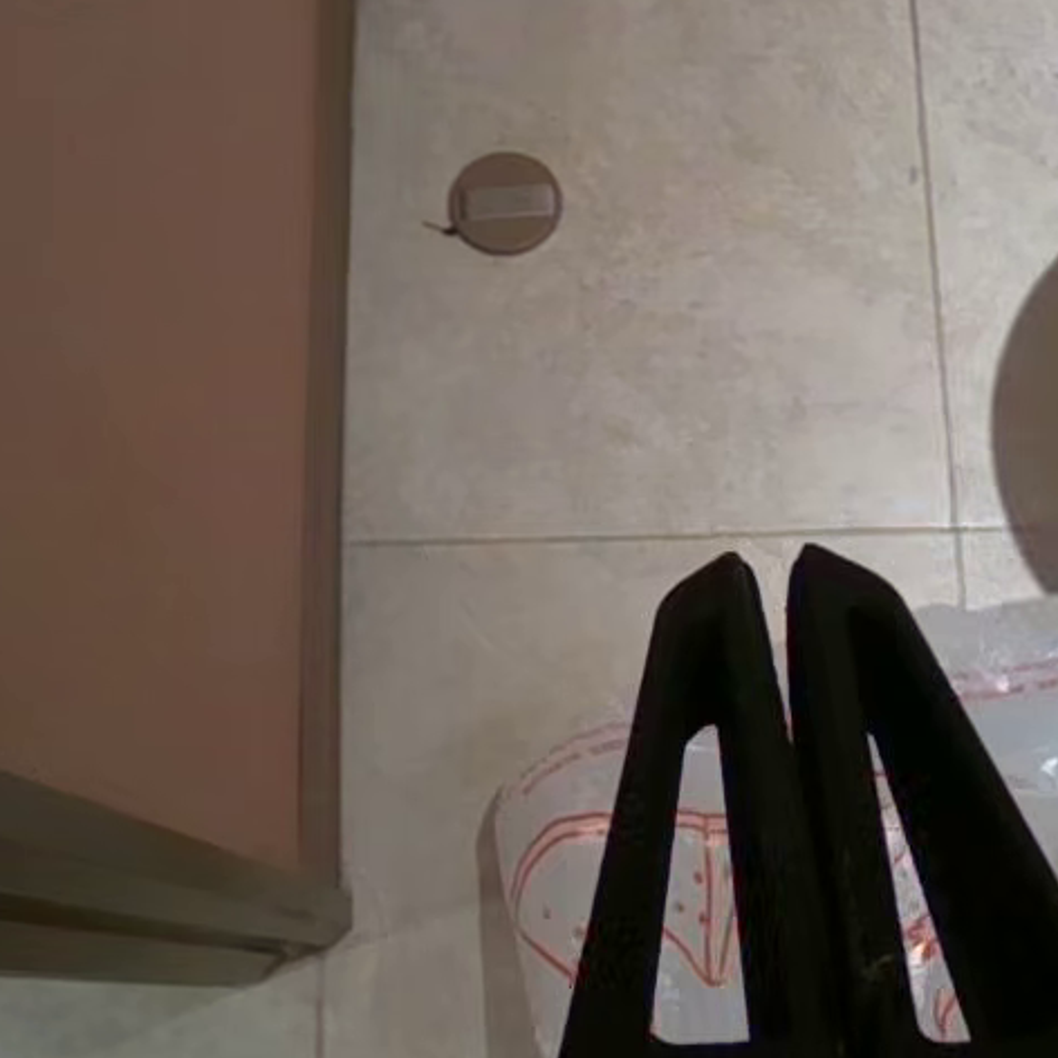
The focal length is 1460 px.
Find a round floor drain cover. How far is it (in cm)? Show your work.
Location: (509, 196)
Opposite edges: (449, 203), (559, 203)
Size in the image = 559 - 449 = 110 px
True size ≈ 5.6 cm
Depth = focal length · true size / size in the image = 1460 · 5.6 / 110 = 74.3 cm
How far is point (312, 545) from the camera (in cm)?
63.7
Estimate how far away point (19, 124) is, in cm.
35.3
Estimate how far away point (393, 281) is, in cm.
73.2
